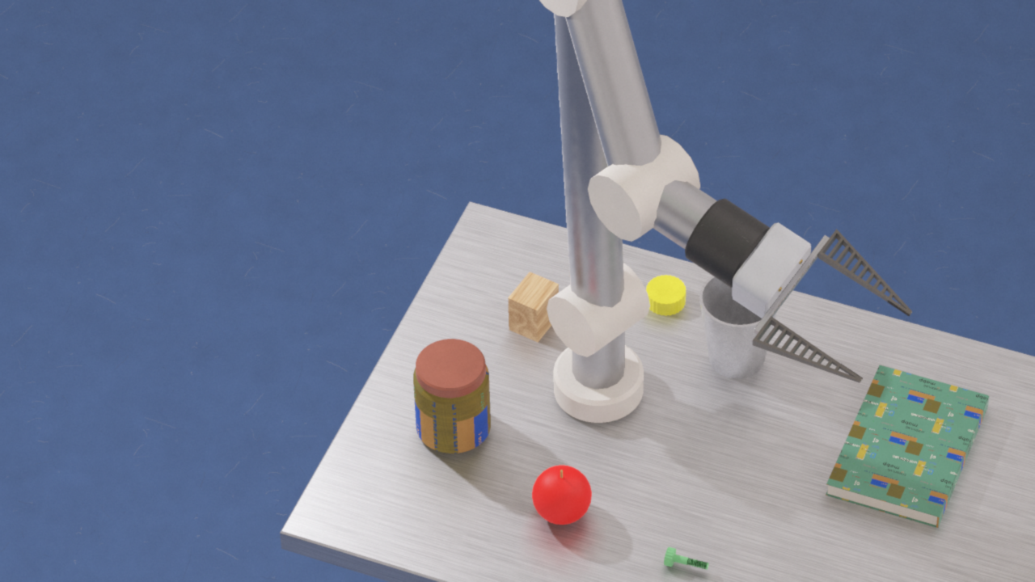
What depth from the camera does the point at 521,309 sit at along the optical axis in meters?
3.79

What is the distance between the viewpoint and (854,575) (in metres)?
3.58

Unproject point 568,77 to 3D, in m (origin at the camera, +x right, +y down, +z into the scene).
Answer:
(0.050, -0.208, 3.408)

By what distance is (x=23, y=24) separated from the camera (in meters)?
5.46

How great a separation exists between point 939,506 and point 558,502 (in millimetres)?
394

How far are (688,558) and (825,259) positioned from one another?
416mm

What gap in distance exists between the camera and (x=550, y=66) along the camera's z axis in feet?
17.62

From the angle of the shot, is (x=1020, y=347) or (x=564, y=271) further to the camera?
(x=1020, y=347)

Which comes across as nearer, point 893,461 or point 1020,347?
point 893,461

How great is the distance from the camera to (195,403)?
4.91m

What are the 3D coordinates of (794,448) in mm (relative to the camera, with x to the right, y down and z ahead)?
(292, 166, 3699)

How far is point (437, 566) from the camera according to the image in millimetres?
3599

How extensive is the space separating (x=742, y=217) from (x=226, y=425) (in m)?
1.71

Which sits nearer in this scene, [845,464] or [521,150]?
[845,464]

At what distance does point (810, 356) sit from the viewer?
3.29 metres

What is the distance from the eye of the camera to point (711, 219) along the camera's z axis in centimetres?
331.0

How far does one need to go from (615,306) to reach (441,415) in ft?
0.70
